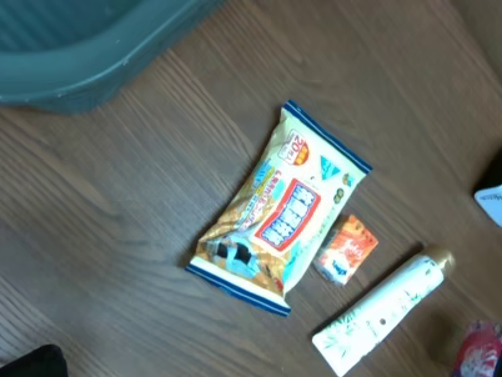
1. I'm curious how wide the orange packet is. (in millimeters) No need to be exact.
~53 millimeters
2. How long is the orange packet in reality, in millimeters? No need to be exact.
~79 millimeters
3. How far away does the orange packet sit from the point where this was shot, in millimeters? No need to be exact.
~497 millimeters
